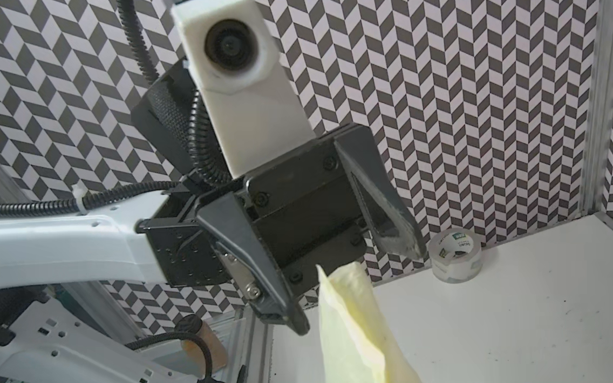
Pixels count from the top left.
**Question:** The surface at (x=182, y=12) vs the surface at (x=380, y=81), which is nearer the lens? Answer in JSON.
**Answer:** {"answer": "surface at (x=182, y=12)"}

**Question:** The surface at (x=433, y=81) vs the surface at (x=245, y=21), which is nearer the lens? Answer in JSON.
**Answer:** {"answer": "surface at (x=245, y=21)"}

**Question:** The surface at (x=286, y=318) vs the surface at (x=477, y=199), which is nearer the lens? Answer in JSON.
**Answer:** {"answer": "surface at (x=286, y=318)"}

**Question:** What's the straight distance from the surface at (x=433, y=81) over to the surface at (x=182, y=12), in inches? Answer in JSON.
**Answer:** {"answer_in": 20.8}

